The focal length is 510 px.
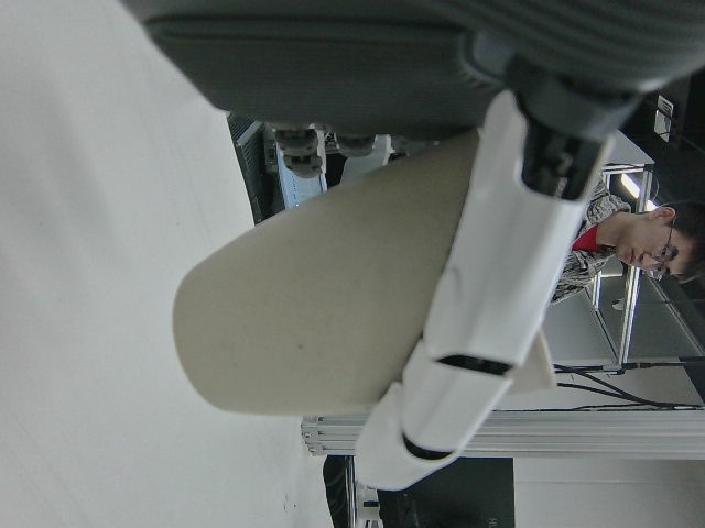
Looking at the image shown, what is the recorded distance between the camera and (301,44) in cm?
7.6

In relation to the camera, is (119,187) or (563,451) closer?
(119,187)

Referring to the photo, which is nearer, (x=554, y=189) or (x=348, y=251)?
(x=554, y=189)

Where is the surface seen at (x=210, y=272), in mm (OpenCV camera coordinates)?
(-37, 3, 133)

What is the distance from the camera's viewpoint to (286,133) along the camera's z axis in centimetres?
17.0

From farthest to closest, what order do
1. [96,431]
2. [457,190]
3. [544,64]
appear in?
[96,431] → [457,190] → [544,64]

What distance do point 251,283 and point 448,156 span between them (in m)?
0.055

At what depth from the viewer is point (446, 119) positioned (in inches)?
3.76

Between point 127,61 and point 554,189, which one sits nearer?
point 554,189

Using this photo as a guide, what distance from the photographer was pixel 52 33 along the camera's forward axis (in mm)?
320

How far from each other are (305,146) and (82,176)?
0.760 ft

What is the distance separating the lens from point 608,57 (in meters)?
0.061

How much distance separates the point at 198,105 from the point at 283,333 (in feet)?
1.446

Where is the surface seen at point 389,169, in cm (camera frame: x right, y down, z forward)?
(0.8, -2.2, 11.9)

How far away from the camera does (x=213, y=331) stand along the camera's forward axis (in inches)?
5.08

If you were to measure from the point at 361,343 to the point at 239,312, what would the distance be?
1.29 inches

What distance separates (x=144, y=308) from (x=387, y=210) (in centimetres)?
33.6

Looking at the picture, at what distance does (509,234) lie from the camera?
8.0cm

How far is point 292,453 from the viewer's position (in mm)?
706

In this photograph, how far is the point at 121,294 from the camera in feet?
1.222

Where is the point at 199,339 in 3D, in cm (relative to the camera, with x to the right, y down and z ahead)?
(-4.0, 2.0, 13.1)

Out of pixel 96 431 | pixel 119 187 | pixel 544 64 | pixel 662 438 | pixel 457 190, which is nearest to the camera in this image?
pixel 544 64
